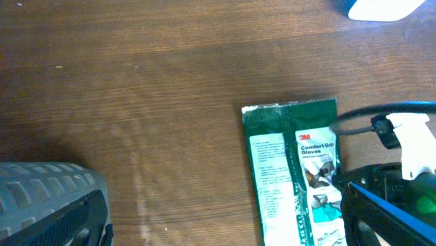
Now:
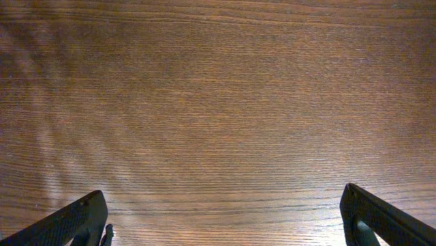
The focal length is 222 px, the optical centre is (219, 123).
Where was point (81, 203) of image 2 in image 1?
on the gripper
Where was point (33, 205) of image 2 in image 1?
[132, 221]
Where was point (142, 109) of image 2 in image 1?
[191, 158]
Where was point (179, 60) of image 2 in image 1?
[208, 129]
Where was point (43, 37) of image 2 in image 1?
[137, 126]
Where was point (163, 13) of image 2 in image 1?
[198, 107]
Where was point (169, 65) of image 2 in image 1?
[204, 132]
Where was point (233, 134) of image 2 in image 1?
[242, 165]
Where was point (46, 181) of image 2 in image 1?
[139, 206]
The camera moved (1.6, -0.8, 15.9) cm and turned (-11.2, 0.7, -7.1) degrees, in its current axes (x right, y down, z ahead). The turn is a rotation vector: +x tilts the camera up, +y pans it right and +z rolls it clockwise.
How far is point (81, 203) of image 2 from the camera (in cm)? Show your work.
In image 1: it moves with the camera, so can't triangulate
Depth by eye ≈ 7.8 cm
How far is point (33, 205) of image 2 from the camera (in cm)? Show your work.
In image 1: (132, 221)
Lens distortion: small
With the camera's turn undone = (132, 221) rotated by (11.2, -0.7, 7.1) degrees = (126, 162)
Shift in x = 126 − 33 = 93 px
Pixels from centre = 126 − 219 = -93 px
Depth = (focal length × move right − pixels from centre × move ahead) / shift = (222 × 1.6 − (-93) × 15.9) / 93 = (355.2 − (-1478.7)) / 93 = 1833.9 / 93 = 19.7 cm
